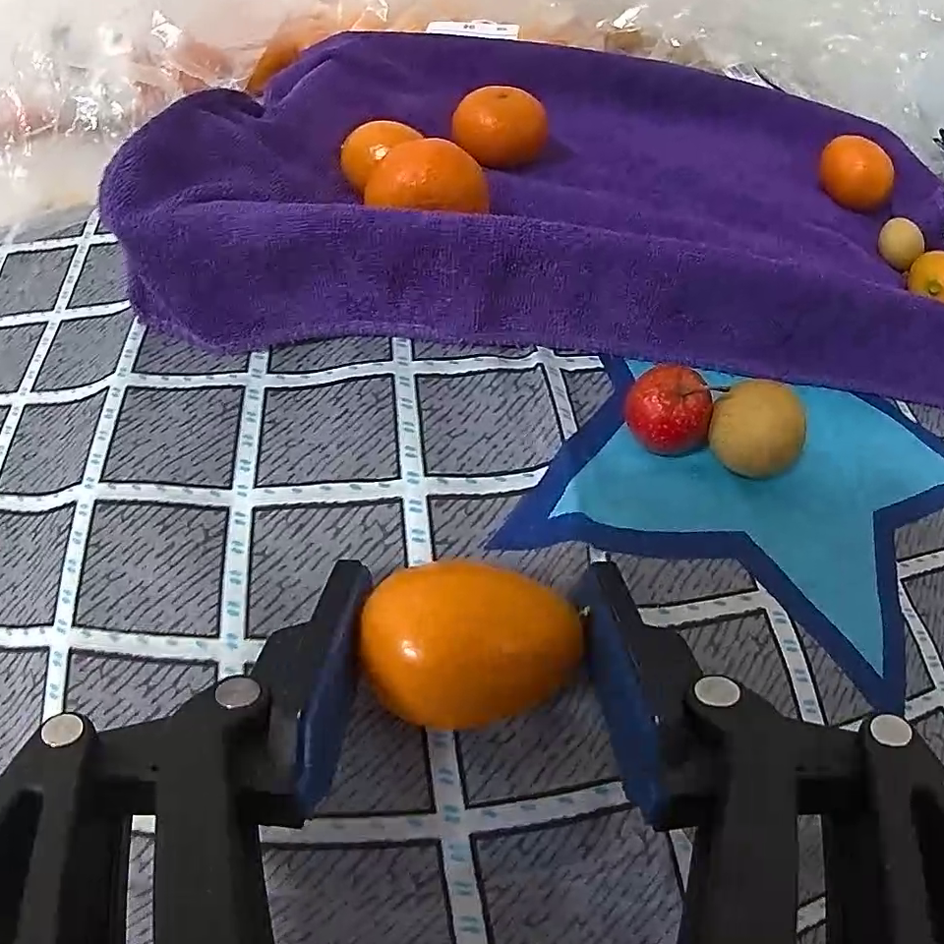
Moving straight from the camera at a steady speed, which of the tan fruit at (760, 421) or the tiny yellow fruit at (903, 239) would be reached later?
The tiny yellow fruit

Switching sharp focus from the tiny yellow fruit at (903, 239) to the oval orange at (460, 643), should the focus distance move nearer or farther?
Nearer

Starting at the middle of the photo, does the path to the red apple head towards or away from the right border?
Towards

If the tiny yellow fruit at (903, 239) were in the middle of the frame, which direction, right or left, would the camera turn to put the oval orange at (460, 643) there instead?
Left

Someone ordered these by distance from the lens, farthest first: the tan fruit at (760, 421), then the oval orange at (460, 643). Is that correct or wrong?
Correct

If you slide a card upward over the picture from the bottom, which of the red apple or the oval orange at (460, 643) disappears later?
The red apple

